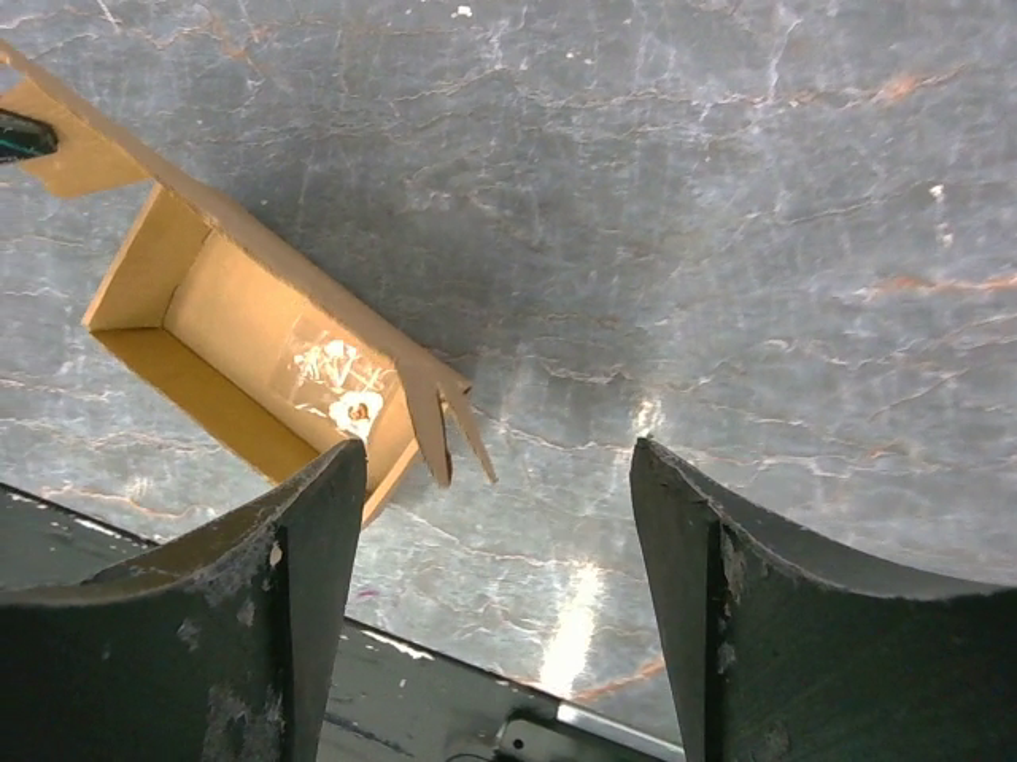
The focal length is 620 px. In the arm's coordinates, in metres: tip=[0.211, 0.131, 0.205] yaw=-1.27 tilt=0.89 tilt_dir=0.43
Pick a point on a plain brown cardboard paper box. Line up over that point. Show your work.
Plain brown cardboard paper box: pixel (207, 305)
Going straight down, the gripper lands at: (556, 412)
Offset right in the picture: about -0.202 m
Offset up in the picture: about 0.064 m
Picture right, in the arm's axes = (cos(yaw), sin(yaw)) = (cos(-1.27), sin(-1.27)) = (0.296, -0.955)
Picture up, in the arm's axes = (-sin(yaw), cos(yaw)) = (0.955, 0.296)
Move = offset right * picture right + offset up * picture up = -0.202 * (0.296, -0.955) + 0.064 * (0.955, 0.296) = (0.001, 0.212) m
Goal = tip + move = (0.211, 0.131) + (0.001, 0.212) = (0.212, 0.343) m
Distance to move = sqrt(0.001^2 + 0.212^2) = 0.212 m
Already lined up (within 0.02 m)? 0.212 >= 0.02, so no
